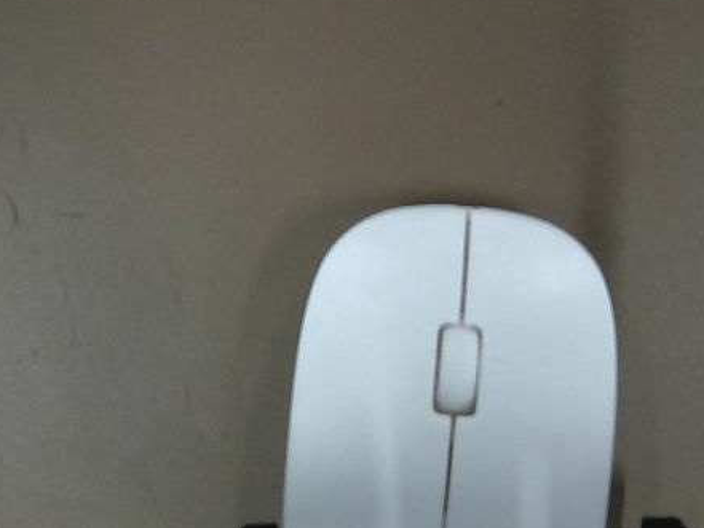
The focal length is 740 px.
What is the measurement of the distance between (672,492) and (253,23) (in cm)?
12.6

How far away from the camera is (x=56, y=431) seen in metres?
0.16

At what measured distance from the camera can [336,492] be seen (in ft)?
0.43

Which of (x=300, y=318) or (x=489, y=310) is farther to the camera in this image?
(x=300, y=318)

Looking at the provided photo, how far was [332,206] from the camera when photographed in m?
0.15

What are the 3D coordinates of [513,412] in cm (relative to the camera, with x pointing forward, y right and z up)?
(13.0, 2.9, -2.6)

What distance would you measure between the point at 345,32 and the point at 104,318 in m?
0.07

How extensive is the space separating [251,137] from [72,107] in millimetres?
35

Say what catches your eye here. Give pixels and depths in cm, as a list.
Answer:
- mouse [447,409]: 13.0 cm

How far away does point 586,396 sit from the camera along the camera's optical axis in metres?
0.13

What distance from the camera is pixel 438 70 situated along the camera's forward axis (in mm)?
139

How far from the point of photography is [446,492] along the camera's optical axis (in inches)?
5.16

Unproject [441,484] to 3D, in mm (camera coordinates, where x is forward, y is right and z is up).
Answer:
(131, 16, -39)

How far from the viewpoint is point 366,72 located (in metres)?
0.14

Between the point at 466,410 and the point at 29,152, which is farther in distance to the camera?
the point at 29,152

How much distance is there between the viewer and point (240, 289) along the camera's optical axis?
151 millimetres

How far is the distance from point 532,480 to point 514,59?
0.254 ft
